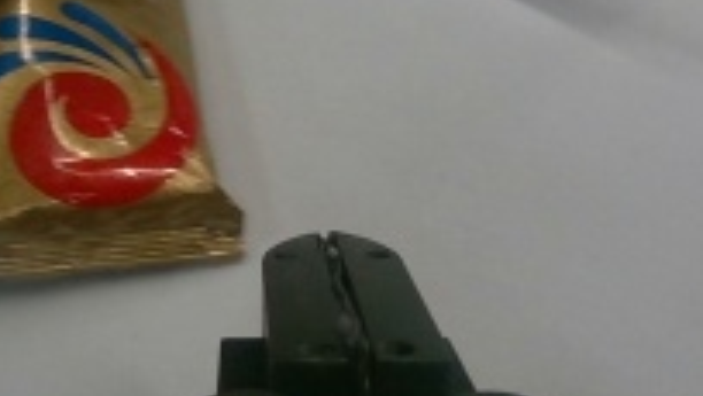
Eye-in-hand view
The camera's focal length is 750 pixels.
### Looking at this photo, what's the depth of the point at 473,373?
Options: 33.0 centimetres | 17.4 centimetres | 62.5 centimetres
17.4 centimetres

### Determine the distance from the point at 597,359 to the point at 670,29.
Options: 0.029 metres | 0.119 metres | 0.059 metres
0.119 metres

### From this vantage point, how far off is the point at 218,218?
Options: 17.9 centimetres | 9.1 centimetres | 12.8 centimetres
17.9 centimetres

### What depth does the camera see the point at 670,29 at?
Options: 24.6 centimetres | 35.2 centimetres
24.6 centimetres

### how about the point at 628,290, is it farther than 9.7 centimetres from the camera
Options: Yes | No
Yes

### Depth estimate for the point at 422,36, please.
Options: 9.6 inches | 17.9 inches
9.6 inches

